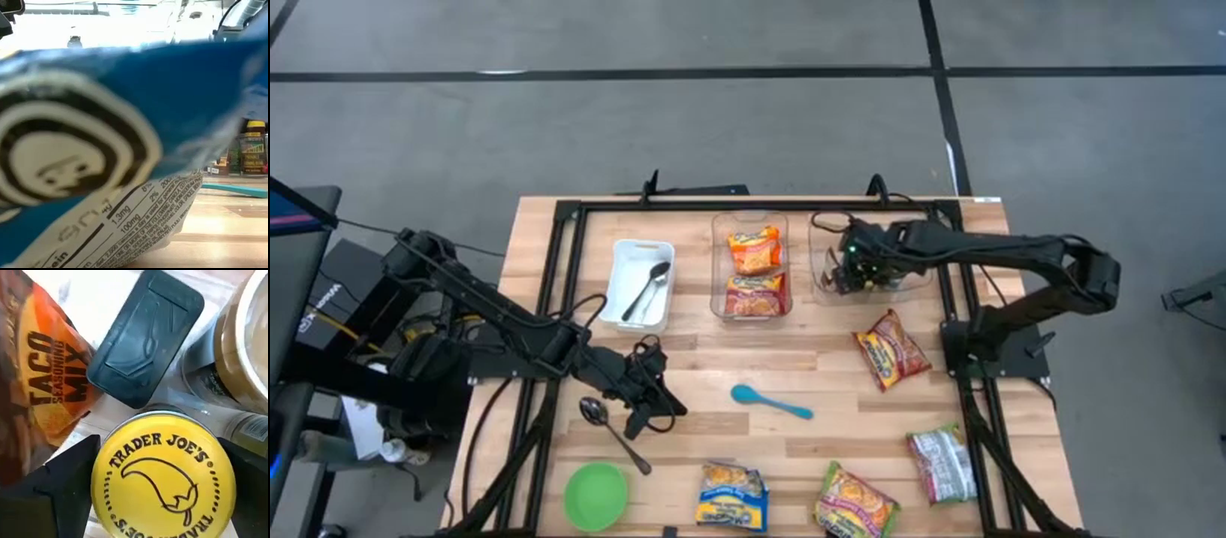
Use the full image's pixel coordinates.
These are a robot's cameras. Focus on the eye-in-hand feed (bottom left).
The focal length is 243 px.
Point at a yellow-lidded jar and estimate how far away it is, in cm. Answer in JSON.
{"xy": [165, 480], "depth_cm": 7.4}
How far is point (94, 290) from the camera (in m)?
0.189
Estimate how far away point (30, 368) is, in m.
0.102
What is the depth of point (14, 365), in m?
0.087
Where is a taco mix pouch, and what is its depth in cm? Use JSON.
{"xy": [37, 382], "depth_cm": 10.8}
